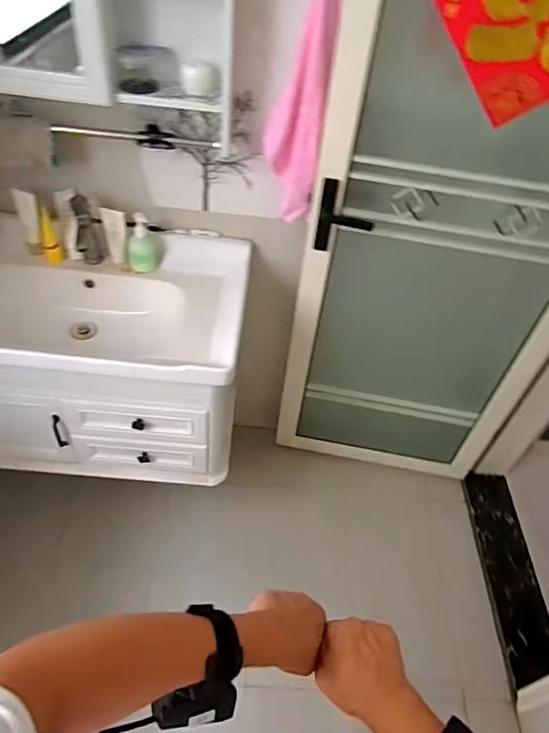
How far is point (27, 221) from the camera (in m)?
1.238
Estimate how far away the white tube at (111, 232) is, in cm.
128.0
